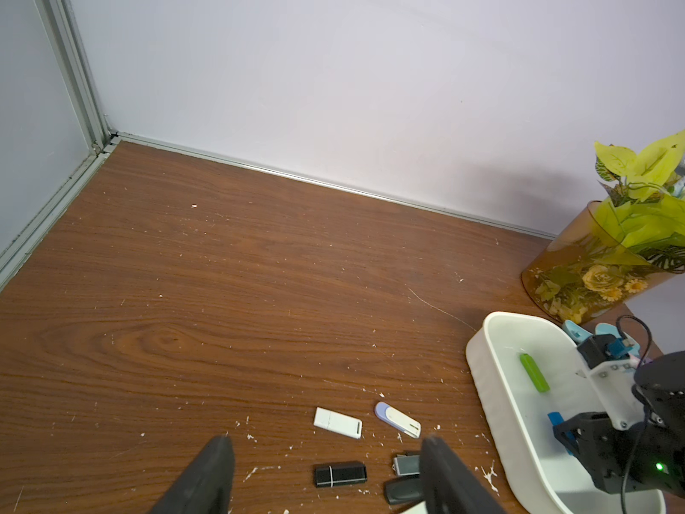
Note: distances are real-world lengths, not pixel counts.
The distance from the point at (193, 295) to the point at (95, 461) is 18.0 centimetres.
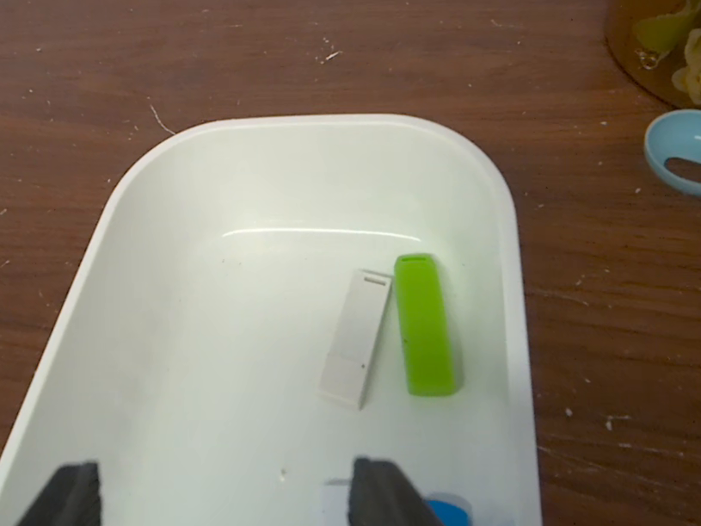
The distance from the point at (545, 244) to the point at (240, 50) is 23.5 centimetres.
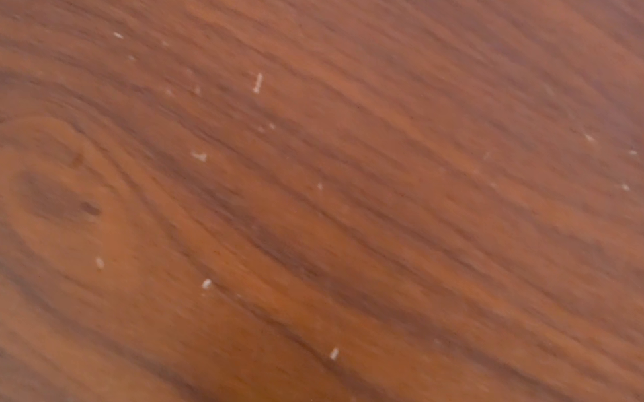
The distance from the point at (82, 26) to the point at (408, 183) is 8.3 centimetres.
